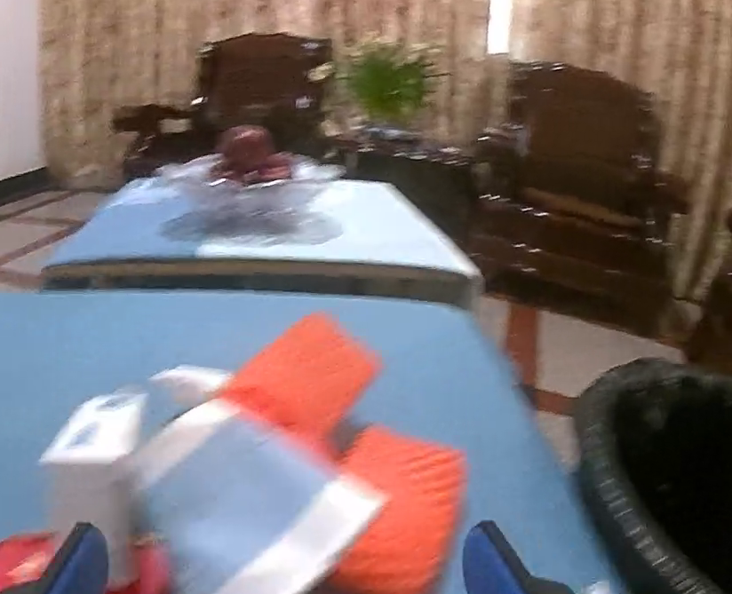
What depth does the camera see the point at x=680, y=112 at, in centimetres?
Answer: Around 232 centimetres.
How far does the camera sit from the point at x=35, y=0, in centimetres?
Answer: Around 303 centimetres.
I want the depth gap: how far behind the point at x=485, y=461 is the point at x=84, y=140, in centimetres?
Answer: Around 302 centimetres.
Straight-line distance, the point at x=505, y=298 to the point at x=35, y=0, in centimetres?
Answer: Around 374 centimetres.
